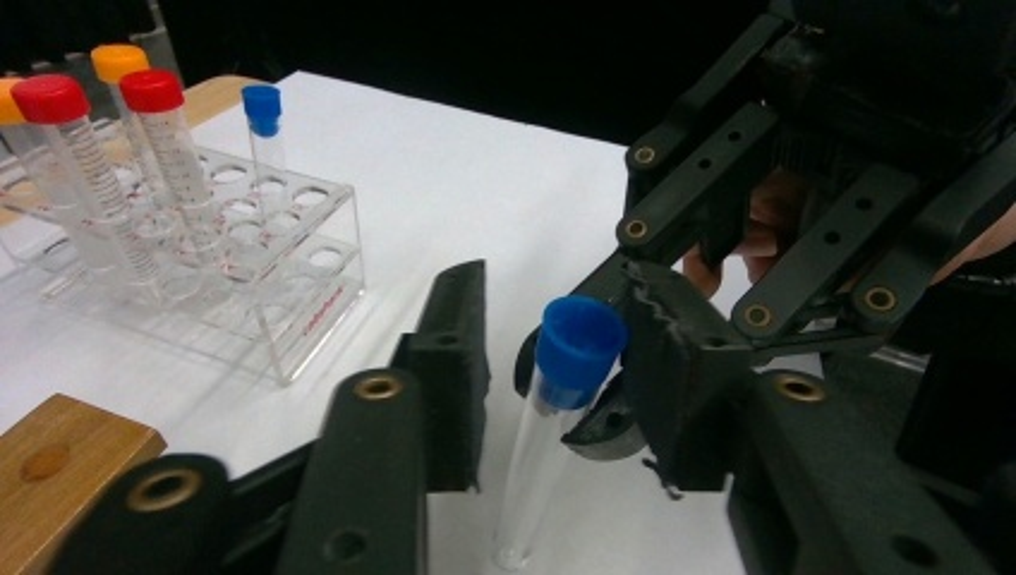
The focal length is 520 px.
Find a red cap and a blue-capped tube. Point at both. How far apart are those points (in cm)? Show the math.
Red cap: pixel (46, 94), depth ≈ 19.2 cm
Blue-capped tube: pixel (583, 334), depth ≈ 10.3 cm
Gap across the image ≈ 20.3 cm
Depth gap = 19.2 - 10.3 = 8.9 cm
Distance = √(gap across the image² + depth gap²) = √(20.3² + 8.9²) = 22.2 cm
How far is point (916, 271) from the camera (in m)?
0.10
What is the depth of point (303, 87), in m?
0.51
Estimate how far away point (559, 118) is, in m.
0.91
